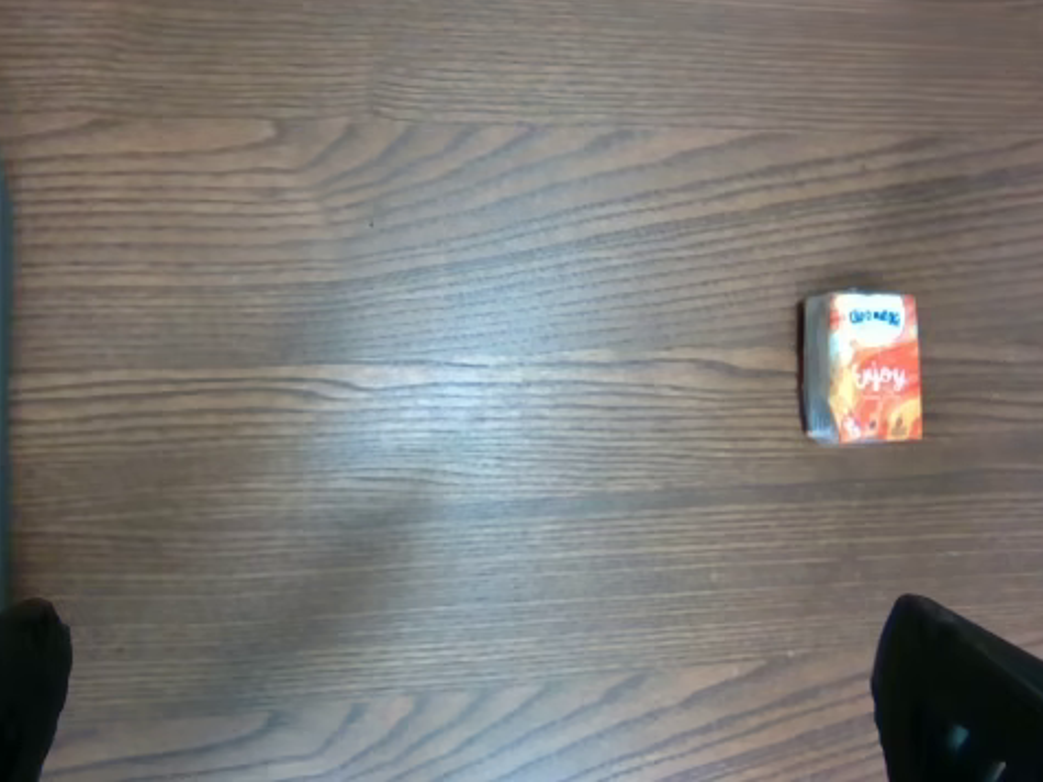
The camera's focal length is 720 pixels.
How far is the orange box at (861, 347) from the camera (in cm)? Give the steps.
True size: about 7.6 cm
Edges: (861, 293), (861, 442)
Apparent size = 442 - 293 = 149 px
Distance = focal length * true size / apparent size = 720 * 7.6 / 149 = 36.7 cm
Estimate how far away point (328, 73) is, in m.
0.358
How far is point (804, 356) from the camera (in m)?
0.384
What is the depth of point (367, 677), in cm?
34.0
